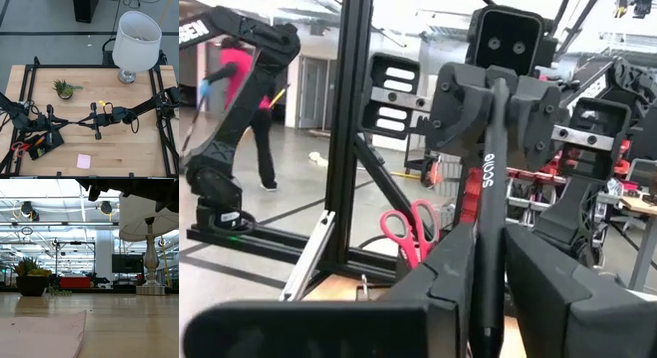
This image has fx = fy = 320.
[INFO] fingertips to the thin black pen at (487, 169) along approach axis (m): 0.021
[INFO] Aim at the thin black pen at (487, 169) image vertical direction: up
